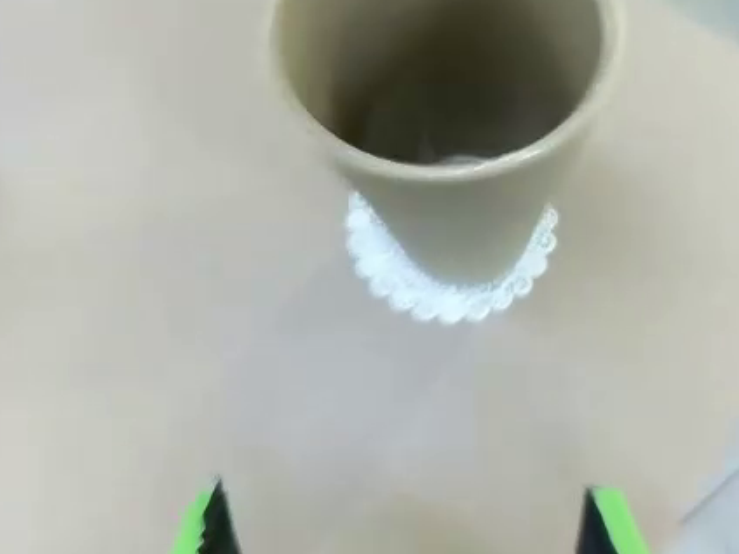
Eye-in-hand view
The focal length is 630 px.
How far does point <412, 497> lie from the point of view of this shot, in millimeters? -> 272 mm
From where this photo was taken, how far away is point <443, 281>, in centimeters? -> 27.6 cm
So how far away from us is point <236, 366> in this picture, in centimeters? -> 29.9 cm
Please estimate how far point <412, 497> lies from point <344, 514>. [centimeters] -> 3.3 cm
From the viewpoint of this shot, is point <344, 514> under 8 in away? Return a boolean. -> False
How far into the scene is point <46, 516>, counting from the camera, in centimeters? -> 30.0 cm
